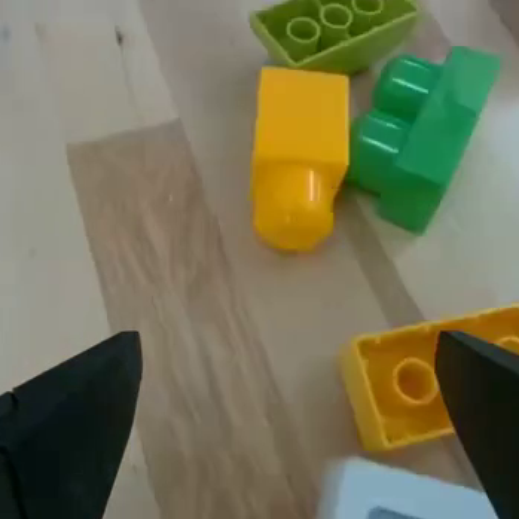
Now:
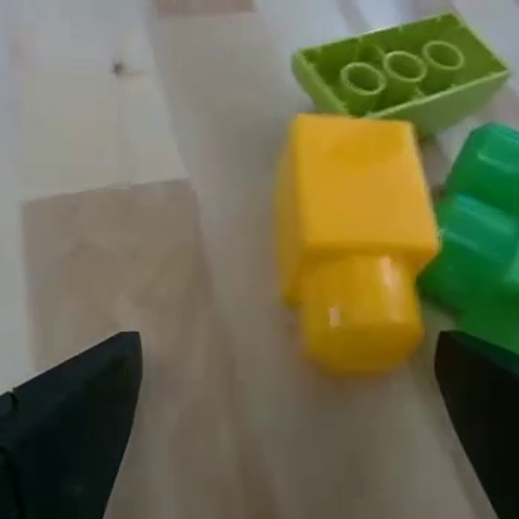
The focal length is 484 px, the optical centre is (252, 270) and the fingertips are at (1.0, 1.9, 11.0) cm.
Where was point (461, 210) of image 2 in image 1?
[374, 120]
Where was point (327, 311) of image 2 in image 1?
[273, 207]
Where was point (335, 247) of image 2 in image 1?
[275, 162]
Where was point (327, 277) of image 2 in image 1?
[270, 183]
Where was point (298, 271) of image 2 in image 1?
[254, 180]
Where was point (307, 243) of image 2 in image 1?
[257, 160]
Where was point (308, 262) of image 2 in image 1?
[258, 173]
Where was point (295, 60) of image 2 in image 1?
[251, 21]
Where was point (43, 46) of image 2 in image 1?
[62, 26]
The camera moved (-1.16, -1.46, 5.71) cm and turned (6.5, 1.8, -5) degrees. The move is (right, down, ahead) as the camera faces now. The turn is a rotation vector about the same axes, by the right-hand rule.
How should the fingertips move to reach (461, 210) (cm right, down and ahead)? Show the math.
Match in image 1: (374, 120)
Lens distortion: small
Corrected for the turn = (374, 120) rotated by (-6.5, -1.8, 5) degrees = (365, 189)
Parallax in x = 365 - 461 = -96 px
Pixels from centre = 365 - 252 = 113 px
Depth = (focal length × move right - pixels from centre × move ahead) / parallax = (484 × (-1.16) - 113 × 5.71) / (-96) = (-561.44 - 645.23) / (-96) = -1206.67 / (-96) = 12.6 cm
Right of the camera = (x - centre x) × depth / focal length = (461 - 252) × 12.6 / 484 = 5.4 cm
Down from the camera = (y - centre y) × depth / focal length = (210 - 270) × 12.6 / 484 = -1.6 cm
From the fingertips = (right, down, depth) - fingertips = (5.4, -1.6, 12.6) - (1.0, 1.9, 11.0) = (4.4, -3.5, 1.6) cm
Between the fingers? no
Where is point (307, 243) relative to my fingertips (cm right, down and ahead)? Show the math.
Match in image 1: (257, 160)
Lens distortion: small
Corrected for the turn = (257, 160) rotated by (-6.5, -1.8, 5) degrees = (249, 217)
Parallax in x = 249 - 307 = -58 px
Pixels from centre = 249 - 252 = -3 px
Depth = (focal length × move right - pixels from centre × move ahead) / parallax = (484 × (-1.16) - (-3) × 5.71) / (-58) = (-561.44 - (-17.13)) / (-58) = -544.31 / (-58) = 9.4 cm
Right of the camera = (x - centre x) × depth / focal length = (307 - 252) × 9.4 / 484 = 1.1 cm
Down from the camera = (y - centre y) × depth / focal length = (243 - 270) × 9.4 / 484 = -0.5 cm
From the fingertips = (right, down, depth) - fingertips = (1.1, -0.5, 9.4) - (1.0, 1.9, 11.0) = (0.1, -2.4, -1.6) cm
Between the fingers? no
